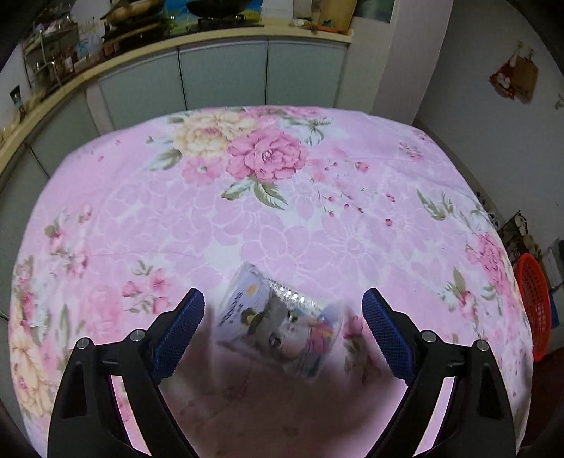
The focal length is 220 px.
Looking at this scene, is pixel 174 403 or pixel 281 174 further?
pixel 281 174

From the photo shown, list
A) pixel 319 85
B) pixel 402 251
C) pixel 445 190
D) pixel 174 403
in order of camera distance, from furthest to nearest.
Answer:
pixel 319 85 > pixel 445 190 > pixel 402 251 > pixel 174 403

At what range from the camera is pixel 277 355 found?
0.092m

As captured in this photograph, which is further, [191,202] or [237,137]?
[237,137]

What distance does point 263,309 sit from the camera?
105 millimetres

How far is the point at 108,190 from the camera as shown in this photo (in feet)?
0.561

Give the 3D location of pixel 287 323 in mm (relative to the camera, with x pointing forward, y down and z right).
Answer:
(99, 43, 3)

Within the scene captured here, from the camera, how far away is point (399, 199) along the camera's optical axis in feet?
0.652

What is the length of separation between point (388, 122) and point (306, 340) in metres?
0.355

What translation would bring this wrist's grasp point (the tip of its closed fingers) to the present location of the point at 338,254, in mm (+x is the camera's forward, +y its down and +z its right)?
(32, -19, 44)

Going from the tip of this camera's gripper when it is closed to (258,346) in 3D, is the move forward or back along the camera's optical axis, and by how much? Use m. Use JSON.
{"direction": "back", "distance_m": 0.034}

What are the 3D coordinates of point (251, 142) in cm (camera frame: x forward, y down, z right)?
(21.9, -9.9, -3.2)

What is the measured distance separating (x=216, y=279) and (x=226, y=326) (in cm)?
4.3

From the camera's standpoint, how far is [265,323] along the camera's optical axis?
100 millimetres

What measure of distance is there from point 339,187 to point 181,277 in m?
0.158

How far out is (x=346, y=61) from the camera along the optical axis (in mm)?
766

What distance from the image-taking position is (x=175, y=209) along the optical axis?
0.559 ft

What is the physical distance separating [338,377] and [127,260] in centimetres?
17.9

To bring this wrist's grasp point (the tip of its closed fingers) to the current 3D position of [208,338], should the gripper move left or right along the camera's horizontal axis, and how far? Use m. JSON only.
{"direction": "left", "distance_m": 0.047}

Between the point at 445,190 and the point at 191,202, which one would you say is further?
the point at 445,190

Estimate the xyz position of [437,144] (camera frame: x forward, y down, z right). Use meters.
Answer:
(1.659, -0.918, 1.603)

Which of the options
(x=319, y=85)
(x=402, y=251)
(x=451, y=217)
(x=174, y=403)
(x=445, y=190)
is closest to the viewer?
(x=174, y=403)

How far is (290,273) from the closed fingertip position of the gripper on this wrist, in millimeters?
23

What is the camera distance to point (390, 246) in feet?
0.555

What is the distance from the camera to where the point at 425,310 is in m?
0.141

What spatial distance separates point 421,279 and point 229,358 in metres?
0.161

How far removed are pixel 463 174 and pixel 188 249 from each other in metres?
2.284
